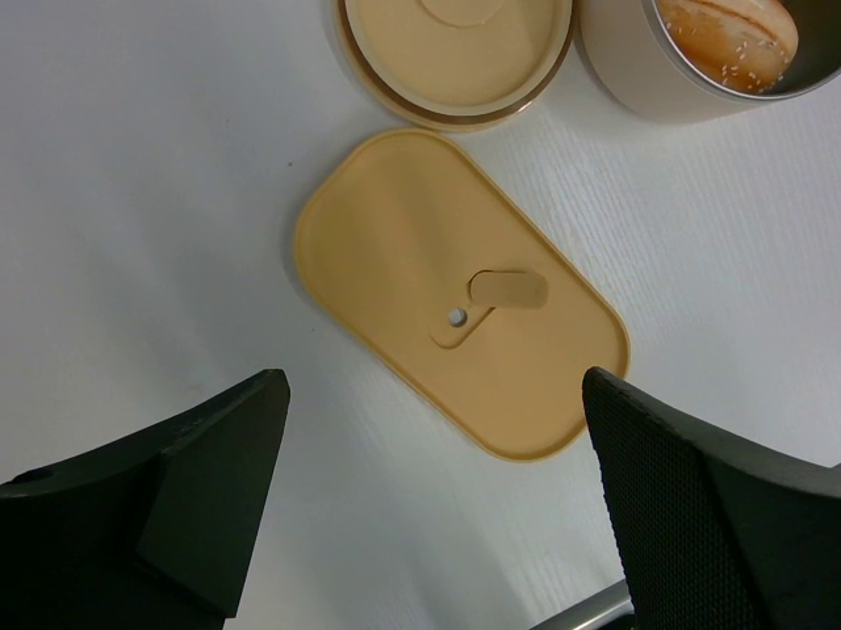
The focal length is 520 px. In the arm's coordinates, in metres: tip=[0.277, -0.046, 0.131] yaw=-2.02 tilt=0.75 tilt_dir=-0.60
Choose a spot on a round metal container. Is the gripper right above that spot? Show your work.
Round metal container: pixel (632, 51)
Spot straight below the gripper: (402, 325)
Error right in the image: about 0.098 m
Error up in the image: about 0.123 m
Image right, in the arm's axes = (cos(yaw), sin(yaw)) = (cos(-2.02), sin(-2.02)) = (-0.434, -0.901)
Image up, in the arm's axes = (-sin(yaw), cos(yaw)) = (0.901, -0.434)
Move = error right * image right + error up * image up = 0.098 * (-0.434, -0.901) + 0.123 * (0.901, -0.434) = (0.068, -0.142) m
Goal = tip + move = (0.277, -0.046) + (0.068, -0.142) = (0.345, -0.188) m
Length of the move = sqrt(0.068^2 + (-0.142)^2) = 0.157 m
Lined up (within 0.02 m)? 0.157 >= 0.02, so no
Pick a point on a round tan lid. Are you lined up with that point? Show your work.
Round tan lid: pixel (451, 64)
Spot straight below the gripper: (402, 325)
Error right in the image: about 0.024 m
Error up in the image: about 0.125 m
Image right, in the arm's axes = (cos(yaw), sin(yaw)) = (cos(-2.02), sin(-2.02)) = (-0.434, -0.901)
Image up, in the arm's axes = (-sin(yaw), cos(yaw)) = (0.901, -0.434)
Move = error right * image right + error up * image up = 0.024 * (-0.434, -0.901) + 0.125 * (0.901, -0.434) = (0.102, -0.076) m
Goal = tip + move = (0.277, -0.046) + (0.102, -0.076) = (0.379, -0.122) m
Length of the move = sqrt(0.102^2 + (-0.076)^2) = 0.127 m
Lined up (within 0.02 m)? 0.127 >= 0.02, so no
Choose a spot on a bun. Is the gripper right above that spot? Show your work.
Bun: pixel (740, 42)
Spot straight below the gripper: (402, 325)
Error right in the image: about 0.135 m
Error up in the image: about 0.122 m
Image right, in the arm's axes = (cos(yaw), sin(yaw)) = (cos(-2.02), sin(-2.02)) = (-0.434, -0.901)
Image up, in the arm's axes = (-sin(yaw), cos(yaw)) = (0.901, -0.434)
Move = error right * image right + error up * image up = 0.135 * (-0.434, -0.901) + 0.122 * (0.901, -0.434) = (0.051, -0.175) m
Goal = tip + move = (0.277, -0.046) + (0.051, -0.175) = (0.328, -0.221) m
Length of the move = sqrt(0.051^2 + (-0.175)^2) = 0.182 m
Lined up (within 0.02 m)? 0.182 >= 0.02, so no
